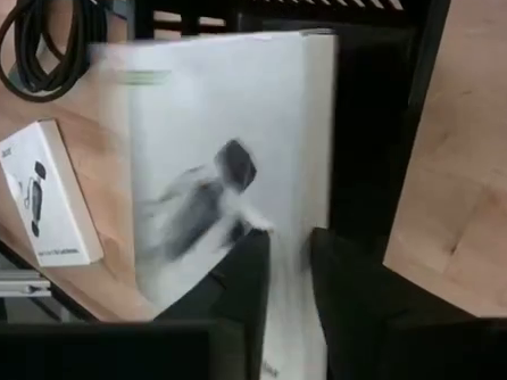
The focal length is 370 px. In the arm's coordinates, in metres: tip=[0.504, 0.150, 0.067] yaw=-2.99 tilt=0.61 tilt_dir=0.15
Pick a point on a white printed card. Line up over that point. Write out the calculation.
White printed card: at (229, 162)
Going straight down, the gripper lands at: (297, 248)
Offset right in the image ≈ -0.021 m
Offset up in the image ≈ 0.024 m
Image right, in the arm's axes = (cos(yaw), sin(yaw)) = (cos(-2.99), sin(-2.99)) = (-0.989, -0.151)
Image up, in the arm's axes = (-sin(yaw), cos(yaw)) = (0.151, -0.989)
Move = offset right × image right + offset up × image up = -0.021 × (-0.989, -0.151) + 0.024 × (0.151, -0.989) = (0.024, -0.021) m
Target = tip + move = (0.504, 0.150) + (0.024, -0.021) = (0.528, 0.129) m
Length of the move = √(0.024² + (-0.021)²) = 0.032 m
Already lined up (within 0.02 m)? 0.032 ≥ 0.02, so no
